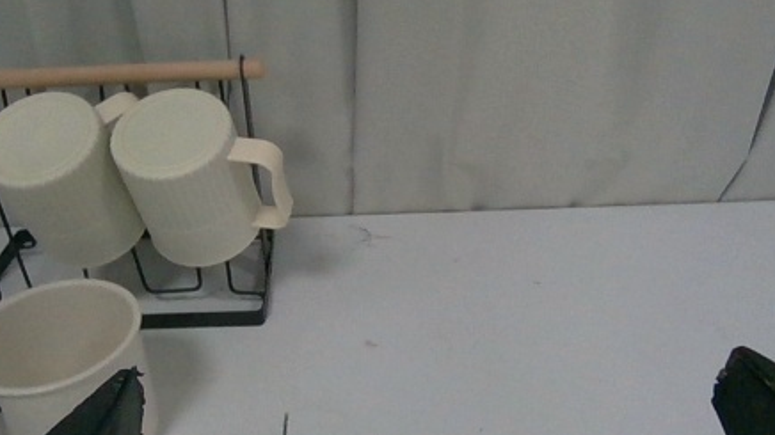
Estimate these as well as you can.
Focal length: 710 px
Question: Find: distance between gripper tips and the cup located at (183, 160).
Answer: The straight-line distance between the gripper tips and the cup located at (183, 160) is 33.7 cm.

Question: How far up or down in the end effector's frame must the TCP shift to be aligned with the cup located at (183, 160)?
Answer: In the tool frame, the vertical correction needed to align with the cup located at (183, 160) is 11.1 cm down.

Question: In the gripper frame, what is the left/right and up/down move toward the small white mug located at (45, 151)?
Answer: In the end effector's frame, pointing the fingers straight at the small white mug located at (45, 151) calls for a shift of 18.6 cm left and 10.8 cm down.

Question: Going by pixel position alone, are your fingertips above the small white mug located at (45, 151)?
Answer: No.

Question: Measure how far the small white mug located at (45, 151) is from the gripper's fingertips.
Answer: Measured from the fingertips, the small white mug located at (45, 151) is 37.3 cm away.

